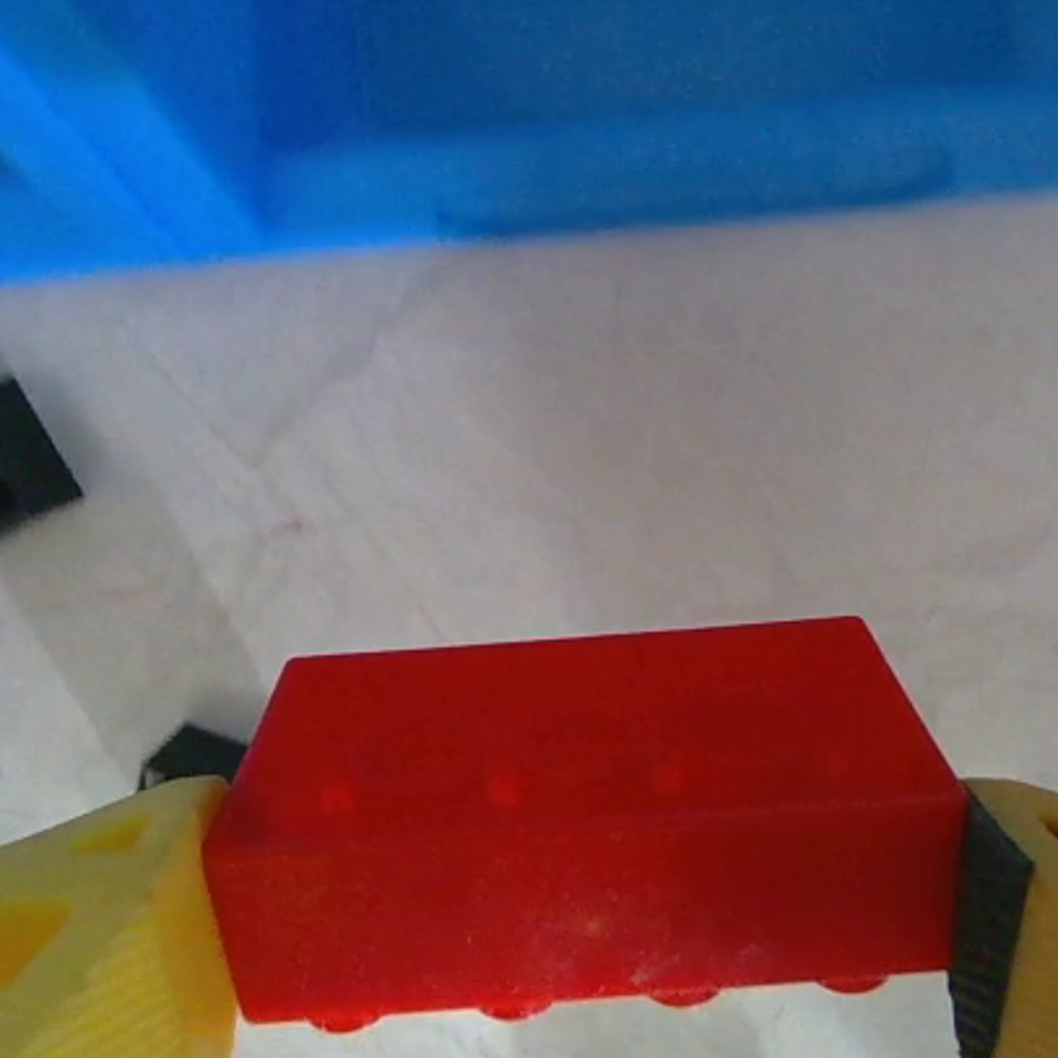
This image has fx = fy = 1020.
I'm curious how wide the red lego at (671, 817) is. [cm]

The red lego at (671, 817) is approximately 3.4 centimeters in width.

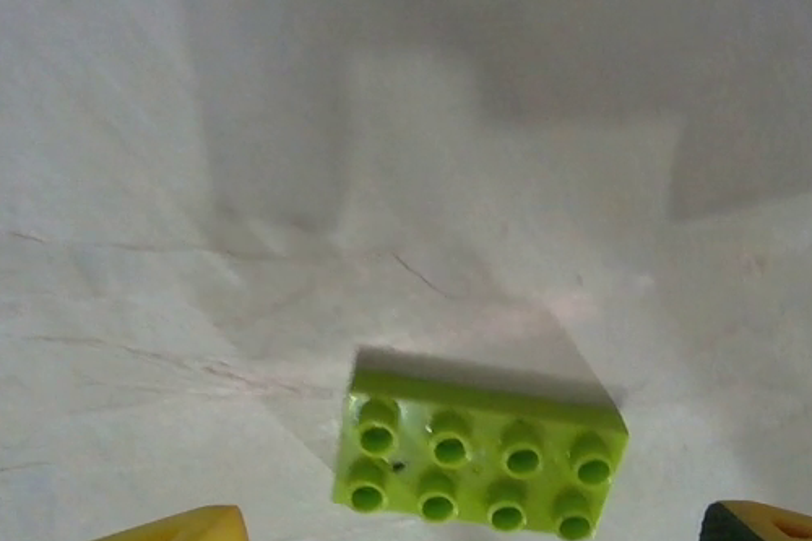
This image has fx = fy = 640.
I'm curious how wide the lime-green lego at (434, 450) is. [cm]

The lime-green lego at (434, 450) is approximately 3.2 centimeters in width.

